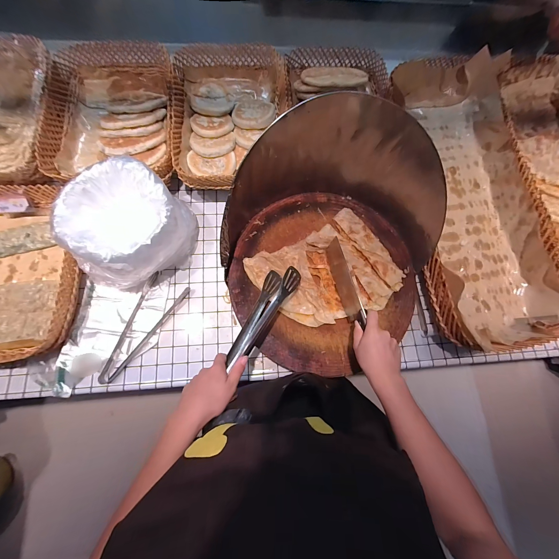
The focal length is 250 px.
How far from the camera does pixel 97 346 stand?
1.902ft

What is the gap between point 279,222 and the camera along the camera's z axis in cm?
63.7

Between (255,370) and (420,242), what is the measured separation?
53.0 centimetres

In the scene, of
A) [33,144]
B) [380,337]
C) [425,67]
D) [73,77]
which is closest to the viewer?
[380,337]

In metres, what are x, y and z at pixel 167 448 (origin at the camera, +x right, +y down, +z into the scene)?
(-0.150, 0.226, 0.329)

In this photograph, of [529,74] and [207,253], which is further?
[529,74]

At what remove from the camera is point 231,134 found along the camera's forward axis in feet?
2.160

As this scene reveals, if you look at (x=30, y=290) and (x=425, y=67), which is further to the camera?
(x=425, y=67)

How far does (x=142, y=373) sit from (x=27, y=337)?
0.803 ft

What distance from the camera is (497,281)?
64.0 cm

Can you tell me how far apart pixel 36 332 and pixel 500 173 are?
124.1 centimetres

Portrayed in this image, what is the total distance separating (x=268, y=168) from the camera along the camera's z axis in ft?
1.654

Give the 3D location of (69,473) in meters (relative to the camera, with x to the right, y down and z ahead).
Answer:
(-1.072, 0.988, 1.256)

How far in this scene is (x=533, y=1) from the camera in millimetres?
664

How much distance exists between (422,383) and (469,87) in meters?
1.486

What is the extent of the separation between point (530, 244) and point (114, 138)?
3.528ft

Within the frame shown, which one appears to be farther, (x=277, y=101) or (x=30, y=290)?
(x=277, y=101)

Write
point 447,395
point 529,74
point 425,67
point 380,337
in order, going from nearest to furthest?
1. point 380,337
2. point 425,67
3. point 529,74
4. point 447,395

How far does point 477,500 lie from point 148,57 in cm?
110.3

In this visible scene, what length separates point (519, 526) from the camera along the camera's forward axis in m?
1.321

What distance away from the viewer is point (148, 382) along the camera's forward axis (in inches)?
22.99

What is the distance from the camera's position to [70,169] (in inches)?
22.93

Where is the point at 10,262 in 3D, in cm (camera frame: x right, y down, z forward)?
(-62.3, -3.8, 57.1)
